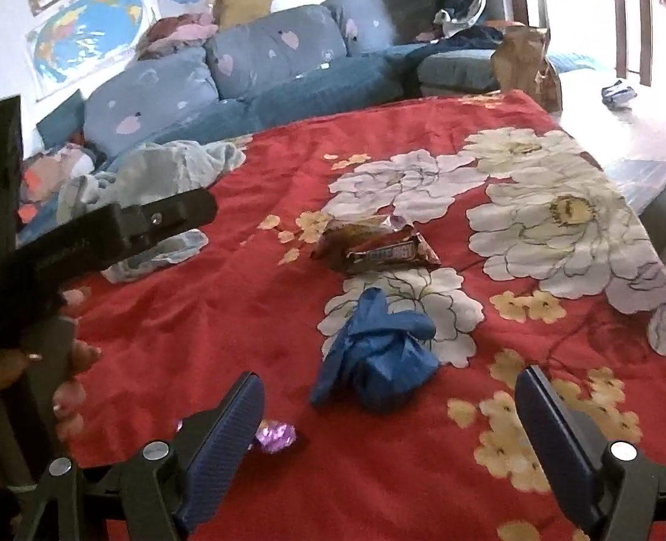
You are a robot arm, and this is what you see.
Could you tell me how far apart the surface at column 215, row 145 and the surface at column 392, row 421 really are?
Answer:
0.516 metres
Note to self: check how much farther the surface at column 392, row 421 is from the camera than the surface at column 443, row 475.
Answer:
0.031 metres
Please tell me whether the surface at column 215, row 145 or the surface at column 489, row 521 is farther from the camera.
Answer:
the surface at column 215, row 145
Estimate the distance between the camera and the surface at column 182, row 276.
Answer:
0.337 metres
Calculate the distance from the surface at column 182, row 276 to the surface at column 171, row 188.
Answer:
0.165 metres
At what distance from the camera does the surface at column 467, row 501 appear?
Answer:
0.134 metres
distance from camera to the surface at column 171, row 188?
Answer:
0.440 metres
The surface at column 443, row 475 is how far from the surface at column 467, row 501?
Answer:
0.018 metres
